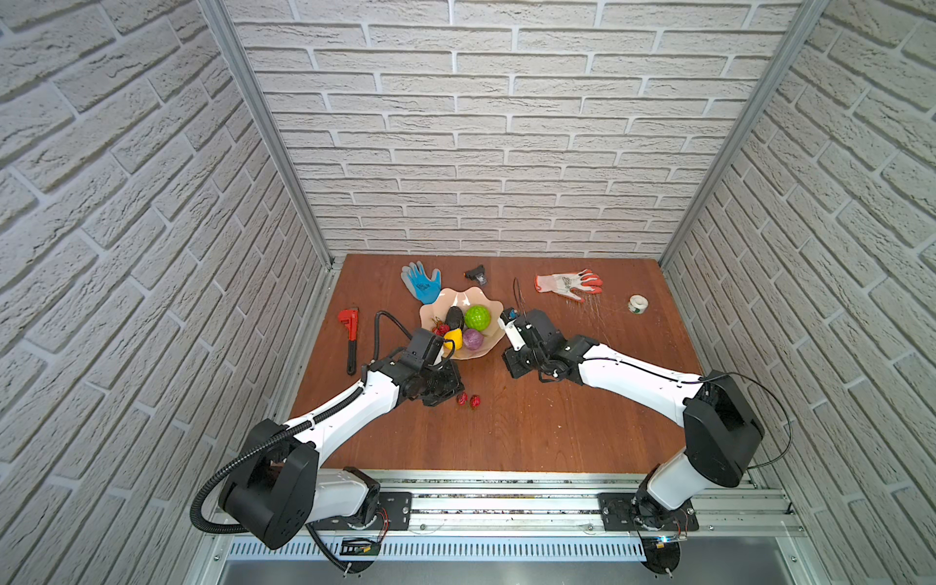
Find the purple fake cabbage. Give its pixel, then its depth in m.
(473, 339), 0.967 m
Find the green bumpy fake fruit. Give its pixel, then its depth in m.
(477, 318), 0.994 m
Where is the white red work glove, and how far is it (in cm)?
(570, 284), 117.7 cm
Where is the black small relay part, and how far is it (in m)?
(478, 274), 1.187 m
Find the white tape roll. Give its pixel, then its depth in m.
(638, 303), 1.105 m
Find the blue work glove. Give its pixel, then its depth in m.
(425, 290), 1.144 m
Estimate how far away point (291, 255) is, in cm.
104.4
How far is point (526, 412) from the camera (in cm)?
90.4
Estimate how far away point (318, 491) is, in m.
0.46
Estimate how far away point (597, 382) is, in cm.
60.1
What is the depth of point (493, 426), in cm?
87.8
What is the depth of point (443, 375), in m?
0.76
